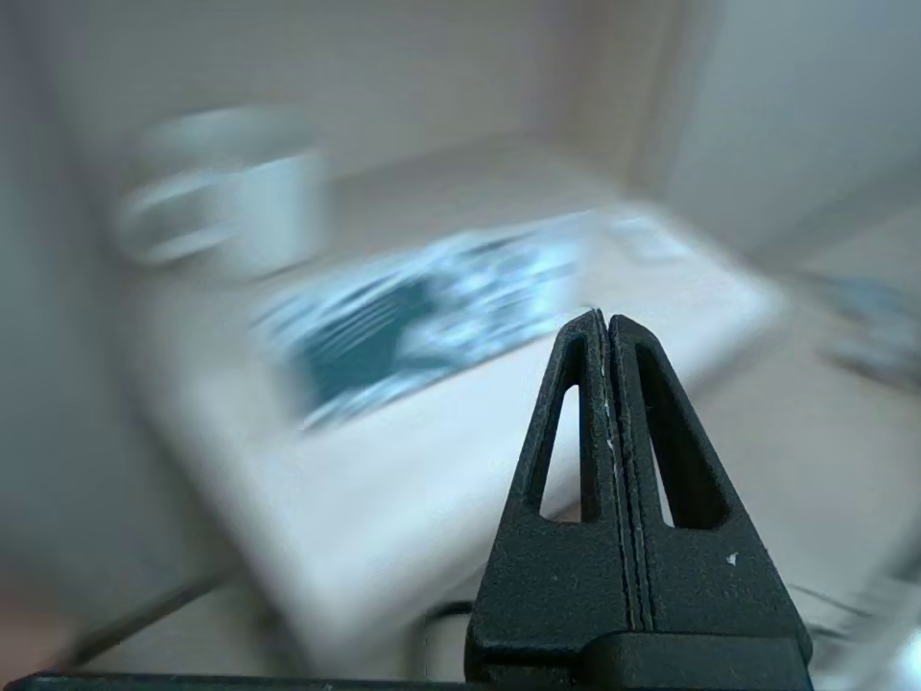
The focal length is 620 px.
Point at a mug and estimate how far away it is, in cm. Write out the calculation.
Pixel: (227, 202)
Endpoints: (213, 271), (238, 108)
Size in pixels = sqrt((238 - 213)^2 + (271 - 108)^2) = 165 px
Real size ≈ 11.8 cm
Distance from the camera = focal length * real size / size in pixels = 620 * 11.8 / 165 = 44.3 cm
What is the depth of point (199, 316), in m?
0.44
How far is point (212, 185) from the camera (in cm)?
40.9
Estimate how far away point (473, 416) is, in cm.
42.3
